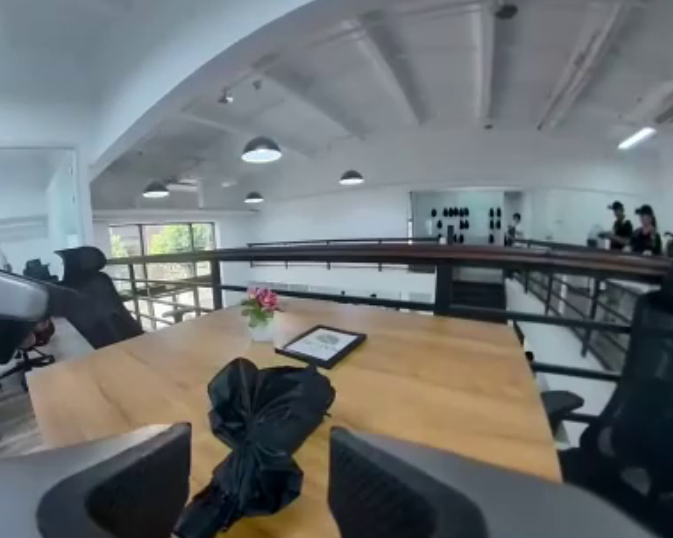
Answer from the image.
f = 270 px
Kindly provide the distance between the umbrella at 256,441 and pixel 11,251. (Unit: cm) 390.7 cm
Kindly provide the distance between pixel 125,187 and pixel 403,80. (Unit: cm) 546.0 cm
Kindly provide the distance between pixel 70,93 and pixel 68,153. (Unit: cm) 72.8 cm
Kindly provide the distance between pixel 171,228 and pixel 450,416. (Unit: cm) 635.4 cm
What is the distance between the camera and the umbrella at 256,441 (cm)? 25.1 cm
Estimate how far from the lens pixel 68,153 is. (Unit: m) 1.971 m
